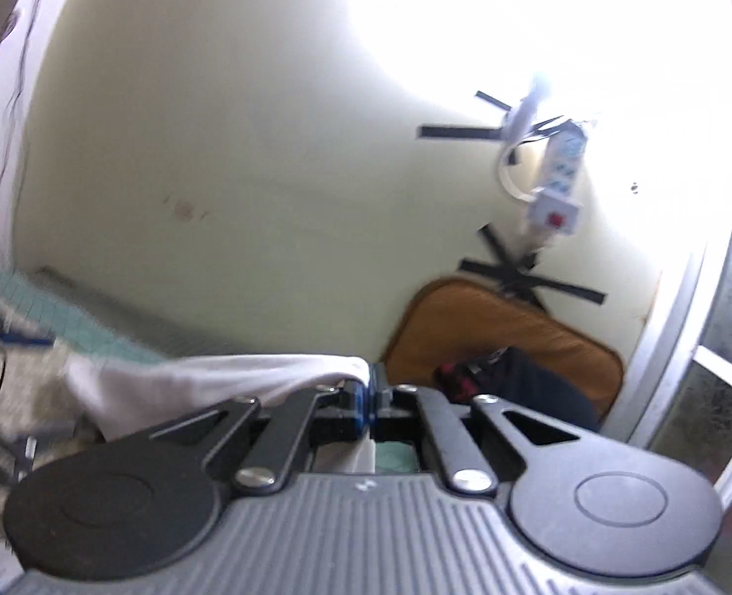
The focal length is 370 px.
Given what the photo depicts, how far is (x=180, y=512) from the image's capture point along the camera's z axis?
0.05 m

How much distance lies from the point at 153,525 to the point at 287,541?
0.073ft

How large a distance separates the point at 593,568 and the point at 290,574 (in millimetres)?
44

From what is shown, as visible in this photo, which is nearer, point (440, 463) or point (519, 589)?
point (519, 589)

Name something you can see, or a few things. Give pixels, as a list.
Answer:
- white power strip (558, 186)
- brown cushion (494, 329)

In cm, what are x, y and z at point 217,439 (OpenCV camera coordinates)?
(-3.2, 3.0, 7.0)

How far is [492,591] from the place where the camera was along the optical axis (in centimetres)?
3.5

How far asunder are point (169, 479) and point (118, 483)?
0.035 ft

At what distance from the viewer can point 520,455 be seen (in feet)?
0.21

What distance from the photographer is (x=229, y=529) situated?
4.6cm

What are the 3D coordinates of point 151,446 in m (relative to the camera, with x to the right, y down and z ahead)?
(-0.046, 0.031, 0.063)

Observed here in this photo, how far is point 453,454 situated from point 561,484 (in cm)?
2.3

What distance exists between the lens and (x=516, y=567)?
3.9 cm

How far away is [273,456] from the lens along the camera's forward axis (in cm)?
6.5

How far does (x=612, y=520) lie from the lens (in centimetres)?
4.2

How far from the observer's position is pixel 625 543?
0.119 feet

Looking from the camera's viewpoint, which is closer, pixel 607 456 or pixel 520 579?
pixel 520 579
